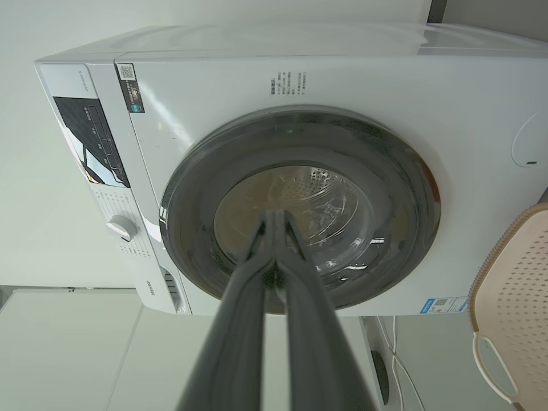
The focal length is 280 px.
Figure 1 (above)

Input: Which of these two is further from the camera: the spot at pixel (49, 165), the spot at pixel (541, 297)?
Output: the spot at pixel (49, 165)
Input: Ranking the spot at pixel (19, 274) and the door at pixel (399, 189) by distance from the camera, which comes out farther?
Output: The farther one is the spot at pixel (19, 274).
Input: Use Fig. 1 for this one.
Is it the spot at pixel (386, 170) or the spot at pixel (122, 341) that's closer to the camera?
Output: Going with the spot at pixel (386, 170).
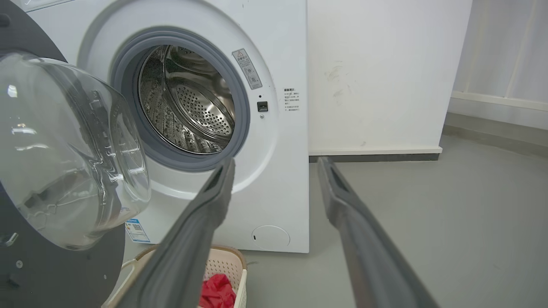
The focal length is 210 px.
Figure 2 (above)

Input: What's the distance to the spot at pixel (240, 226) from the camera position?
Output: That's 621 millimetres.
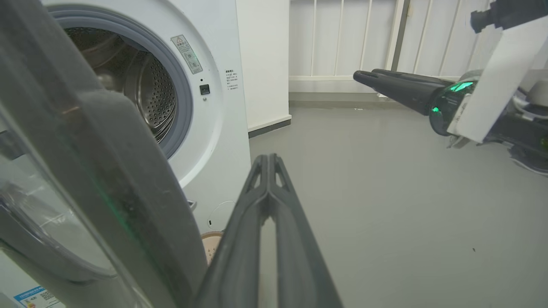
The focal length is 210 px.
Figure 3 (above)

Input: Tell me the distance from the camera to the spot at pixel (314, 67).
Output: Its depth is about 2077 millimetres.
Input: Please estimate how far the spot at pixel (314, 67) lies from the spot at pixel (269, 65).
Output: It comes to 993 millimetres.
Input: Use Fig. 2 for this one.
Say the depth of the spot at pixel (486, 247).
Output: It's roughly 616 millimetres from the lens.
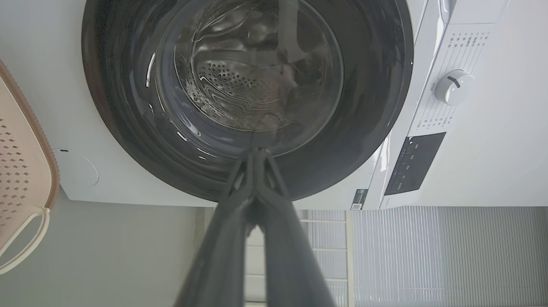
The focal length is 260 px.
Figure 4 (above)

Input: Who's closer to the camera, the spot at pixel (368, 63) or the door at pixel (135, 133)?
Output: The spot at pixel (368, 63) is nearer.
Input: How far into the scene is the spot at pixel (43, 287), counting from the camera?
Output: 569 millimetres from the camera.
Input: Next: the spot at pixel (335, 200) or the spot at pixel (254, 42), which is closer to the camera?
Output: The spot at pixel (254, 42) sits closer.
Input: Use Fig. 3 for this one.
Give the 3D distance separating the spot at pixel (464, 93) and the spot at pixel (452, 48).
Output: About 2086 millimetres.
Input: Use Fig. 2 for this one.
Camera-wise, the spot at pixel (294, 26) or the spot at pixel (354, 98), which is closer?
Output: The nearer one is the spot at pixel (294, 26).
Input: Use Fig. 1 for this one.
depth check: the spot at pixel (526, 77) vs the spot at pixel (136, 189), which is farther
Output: The spot at pixel (136, 189) is the more distant one.
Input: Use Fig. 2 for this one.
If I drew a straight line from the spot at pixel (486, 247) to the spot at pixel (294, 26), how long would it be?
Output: That's roughly 850 millimetres.
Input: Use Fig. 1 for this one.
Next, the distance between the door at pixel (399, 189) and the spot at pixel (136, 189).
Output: Close to 443 millimetres.
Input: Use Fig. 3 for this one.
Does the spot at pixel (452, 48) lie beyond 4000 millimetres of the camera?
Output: nope
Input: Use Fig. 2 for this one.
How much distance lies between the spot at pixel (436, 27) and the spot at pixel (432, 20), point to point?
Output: About 35 millimetres apart.
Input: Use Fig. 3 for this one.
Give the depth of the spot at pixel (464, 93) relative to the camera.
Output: Around 150 millimetres.
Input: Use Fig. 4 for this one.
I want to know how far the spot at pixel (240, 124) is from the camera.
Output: The depth is 523 millimetres.
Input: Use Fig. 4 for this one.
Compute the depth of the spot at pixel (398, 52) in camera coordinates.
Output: Looks like 357 millimetres.
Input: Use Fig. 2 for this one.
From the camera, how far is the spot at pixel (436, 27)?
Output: I'd say 820 millimetres.
